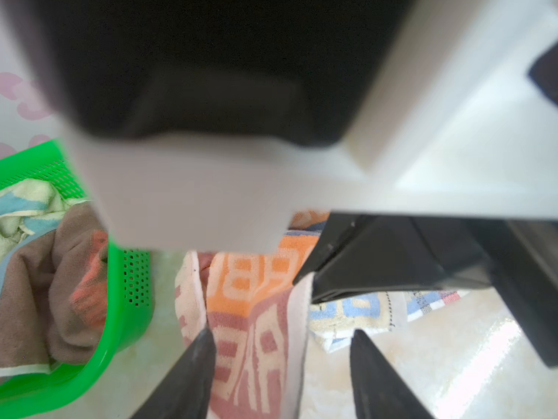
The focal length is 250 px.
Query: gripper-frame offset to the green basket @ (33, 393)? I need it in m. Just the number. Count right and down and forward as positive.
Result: (-0.212, 0.149, 0.063)
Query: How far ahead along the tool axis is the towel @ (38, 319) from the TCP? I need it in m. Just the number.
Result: 0.111
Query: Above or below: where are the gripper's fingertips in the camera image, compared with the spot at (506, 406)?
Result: above
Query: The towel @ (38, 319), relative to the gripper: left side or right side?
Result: left
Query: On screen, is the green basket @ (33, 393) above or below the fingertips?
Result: below
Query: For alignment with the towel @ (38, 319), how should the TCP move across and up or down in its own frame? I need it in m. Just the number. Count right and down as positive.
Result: (-0.235, 0.119)
